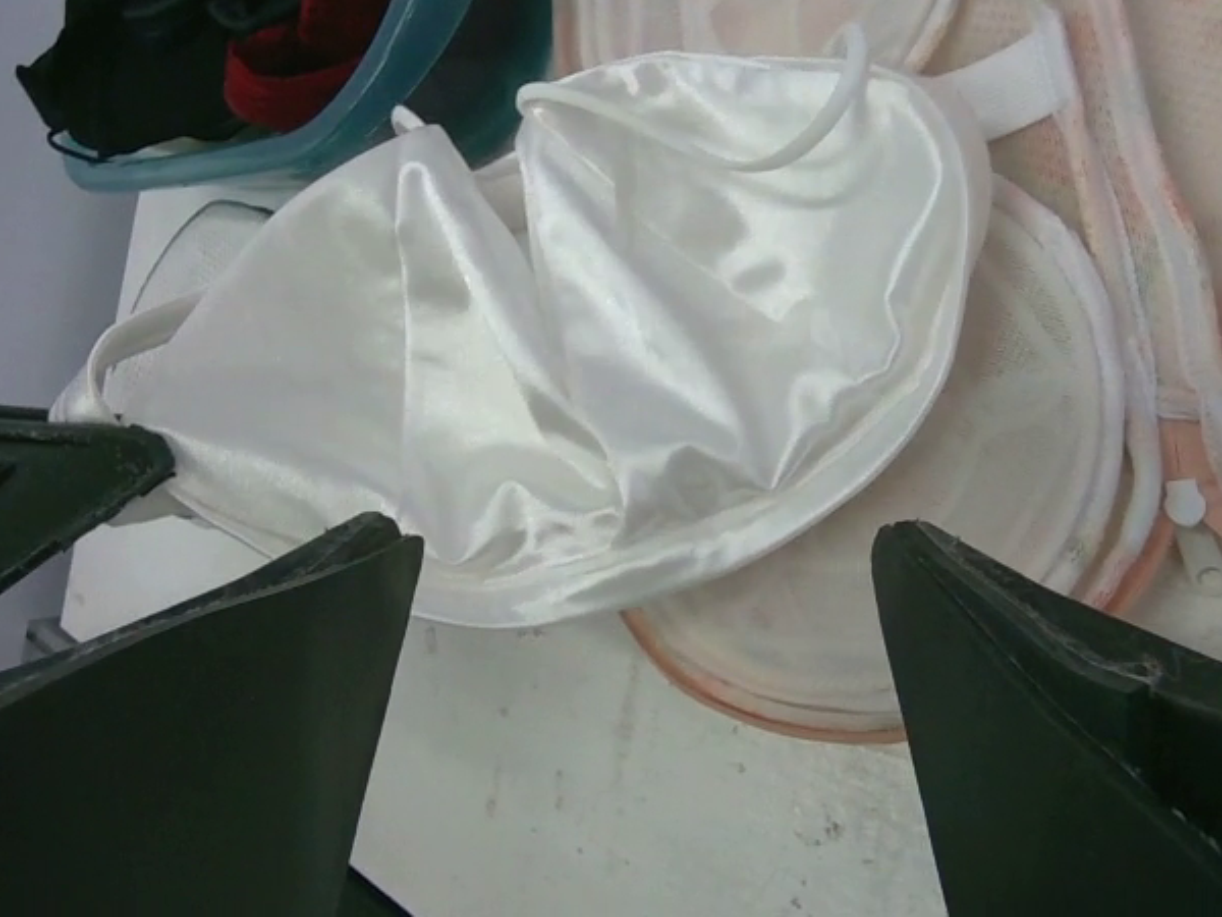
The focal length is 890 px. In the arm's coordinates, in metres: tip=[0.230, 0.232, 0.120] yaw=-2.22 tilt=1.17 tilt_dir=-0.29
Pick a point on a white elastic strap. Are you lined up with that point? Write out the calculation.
White elastic strap: at (1015, 86)
Spot straight below the gripper: (923, 548)
Error right in the image ~ 0.038 m
Error up in the image ~ 0.115 m
Image right, in the arm's axes = (cos(yaw), sin(yaw)) = (cos(-2.22), sin(-2.22)) = (-0.605, -0.797)
Image up, in the arm's axes = (-sin(yaw), cos(yaw)) = (0.797, -0.605)
Move = error right * image right + error up * image up = 0.038 * (-0.605, -0.797) + 0.115 * (0.797, -0.605) = (0.069, -0.100) m
New position = tip + move = (0.230, 0.232) + (0.069, -0.100) = (0.299, 0.132) m
Length of the move = sqrt(0.069**2 + (-0.100)**2) = 0.121 m
Lined up (within 0.02 m)? 0.121 >= 0.02, so no
